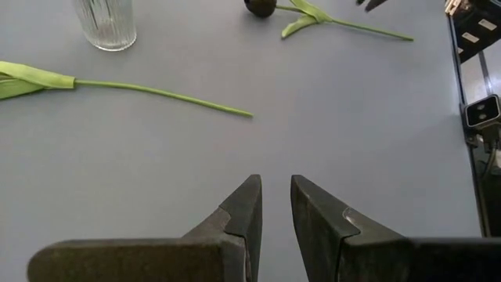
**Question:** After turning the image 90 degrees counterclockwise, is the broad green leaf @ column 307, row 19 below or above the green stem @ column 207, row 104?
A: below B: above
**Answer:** B

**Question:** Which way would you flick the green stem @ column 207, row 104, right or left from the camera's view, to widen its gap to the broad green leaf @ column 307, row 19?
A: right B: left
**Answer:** B

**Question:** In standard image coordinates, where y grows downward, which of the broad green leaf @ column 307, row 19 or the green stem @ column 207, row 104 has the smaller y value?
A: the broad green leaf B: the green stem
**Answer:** A

